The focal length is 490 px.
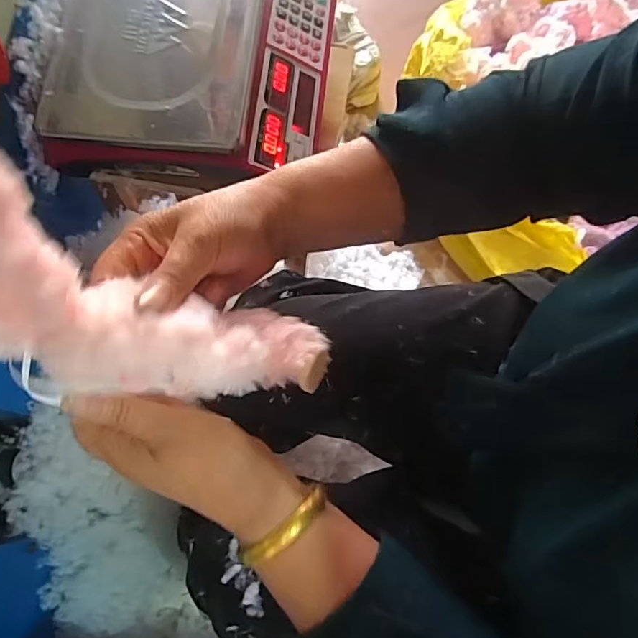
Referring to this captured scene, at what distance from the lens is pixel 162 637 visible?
2.409 feet

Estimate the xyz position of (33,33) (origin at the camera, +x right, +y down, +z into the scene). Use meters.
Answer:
(-0.321, -0.315, 0.535)

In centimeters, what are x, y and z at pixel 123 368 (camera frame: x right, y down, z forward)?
(-9.1, 2.3, 21.6)

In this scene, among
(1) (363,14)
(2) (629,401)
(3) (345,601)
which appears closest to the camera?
(2) (629,401)

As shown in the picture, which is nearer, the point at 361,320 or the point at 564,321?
the point at 564,321

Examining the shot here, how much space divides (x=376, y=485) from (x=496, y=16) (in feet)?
3.56

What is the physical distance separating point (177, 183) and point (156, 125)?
0.10 meters

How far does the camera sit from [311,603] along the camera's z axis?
0.25 m

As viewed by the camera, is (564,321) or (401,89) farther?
(401,89)

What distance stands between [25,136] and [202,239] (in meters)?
0.40

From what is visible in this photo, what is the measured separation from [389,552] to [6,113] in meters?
0.56

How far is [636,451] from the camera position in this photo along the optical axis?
0.20 metres

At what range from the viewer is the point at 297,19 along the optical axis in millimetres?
635

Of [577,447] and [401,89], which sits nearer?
[577,447]

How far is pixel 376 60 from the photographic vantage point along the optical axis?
114.8 cm

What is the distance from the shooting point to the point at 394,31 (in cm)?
123.8

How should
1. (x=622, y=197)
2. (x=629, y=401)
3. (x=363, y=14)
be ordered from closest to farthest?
(x=629, y=401) < (x=622, y=197) < (x=363, y=14)

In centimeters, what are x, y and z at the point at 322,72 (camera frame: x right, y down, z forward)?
(-0.1, -30.3, 63.4)

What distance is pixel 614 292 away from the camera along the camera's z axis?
0.24 m

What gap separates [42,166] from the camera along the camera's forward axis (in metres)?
0.54

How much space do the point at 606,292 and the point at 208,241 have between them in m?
0.19

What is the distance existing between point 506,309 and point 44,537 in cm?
60.9

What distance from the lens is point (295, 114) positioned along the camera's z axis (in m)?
0.60
